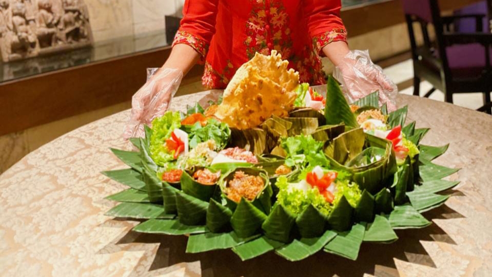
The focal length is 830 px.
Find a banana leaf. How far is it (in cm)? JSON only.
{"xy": [168, 228], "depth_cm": 140.5}
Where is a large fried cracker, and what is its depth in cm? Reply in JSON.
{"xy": [259, 92], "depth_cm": 160.9}
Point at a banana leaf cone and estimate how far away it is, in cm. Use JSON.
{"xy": [259, 197], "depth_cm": 139.3}
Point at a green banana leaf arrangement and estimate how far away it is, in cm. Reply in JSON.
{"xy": [274, 219], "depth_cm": 133.5}
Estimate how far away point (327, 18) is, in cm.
203.4
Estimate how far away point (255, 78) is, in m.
1.60
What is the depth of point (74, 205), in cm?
159.2
